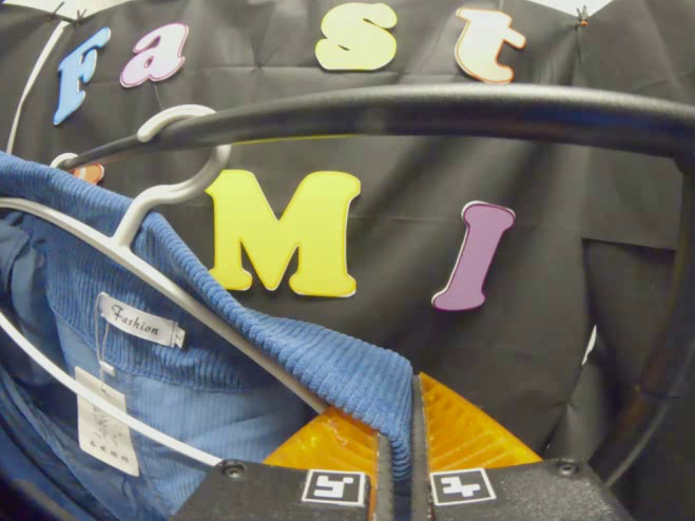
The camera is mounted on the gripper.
Operator: how far away is the rail at (482, 113) from the camera in this shot
Use a full sentence.
Robot: The rail at (482, 113) has a depth from the camera of 0.062 m.
Operator: Which is further into the scene, the point at (519, 189) or the point at (465, 422)? Use a full sentence.
Robot: Of the point at (519, 189) and the point at (465, 422), the camera is farther from the point at (519, 189).
Operator: Could you estimate how far the point at (514, 286) is from the camera? Tell me briefly.
Robot: The point at (514, 286) sits 0.705 m from the camera.
Operator: Estimate the distance from the camera to the point at (308, 156). Tell me briefly.
Robot: The depth of the point at (308, 156) is 0.710 m.
Operator: How far does the camera sit from the point at (314, 72)? Use a full sentence.
Robot: The image puts the point at (314, 72) at a depth of 0.652 m.
Operator: The point at (490, 74): more than 0.35 m from the lens or not?
Robot: Yes
